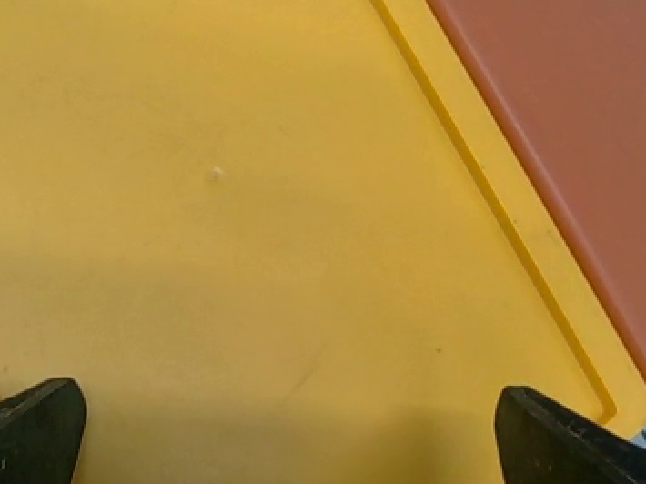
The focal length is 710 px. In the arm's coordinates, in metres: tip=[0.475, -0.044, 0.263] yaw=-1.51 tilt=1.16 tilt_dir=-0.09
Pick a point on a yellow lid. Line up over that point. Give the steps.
Yellow lid: pixel (210, 233)
Where the gripper would land: (264, 407)
Gap right in the image ≈ -0.015 m
Gap up in the image ≈ 0.040 m
Image right, in the arm's axes = (cos(yaw), sin(yaw)) = (cos(-1.51), sin(-1.51)) = (0.061, -0.998)
Image up, in the arm's axes = (-sin(yaw), cos(yaw)) = (0.998, 0.061)
Move = gap right × image right + gap up × image up = -0.015 × (0.061, -0.998) + 0.040 × (0.998, 0.061) = (0.039, 0.017) m
New position = tip + move = (0.475, -0.044) + (0.039, 0.017) = (0.514, -0.027) m
Distance to move = √(0.039² + 0.017²) = 0.043 m
Lined up before the move (within 0.02 m)? 0.043 ≥ 0.02, so no
